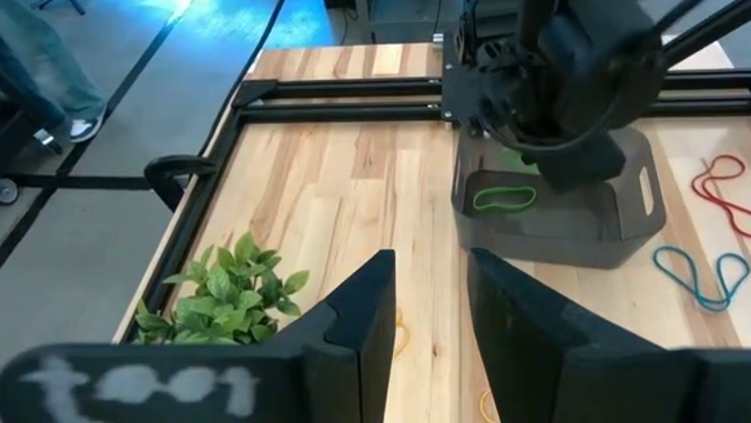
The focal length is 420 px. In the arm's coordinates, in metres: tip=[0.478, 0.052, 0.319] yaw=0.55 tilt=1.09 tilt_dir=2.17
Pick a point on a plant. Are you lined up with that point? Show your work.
Plant: pixel (218, 317)
Where the gripper would land, going straight down: below the image
Error right in the image ≈ -0.145 m
Error up in the image ≈ 0.066 m
Image right, in the arm's axes = (cos(yaw), sin(yaw)) = (cos(0.55), sin(0.55)) = (0.853, 0.523)
Image up, in the arm's axes = (-sin(yaw), cos(yaw)) = (-0.523, 0.853)
Move = error right · image right + error up · image up = -0.145 · (0.853, 0.523) + 0.066 · (-0.523, 0.853) = (-0.158, -0.020) m
Goal = tip + move = (0.478, 0.052) + (-0.158, -0.020) = (0.320, 0.032) m
Distance to move = √((-0.158)² + (-0.020)²) = 0.159 m
Lined up (within 0.02 m)? 0.159 ≥ 0.02, so no
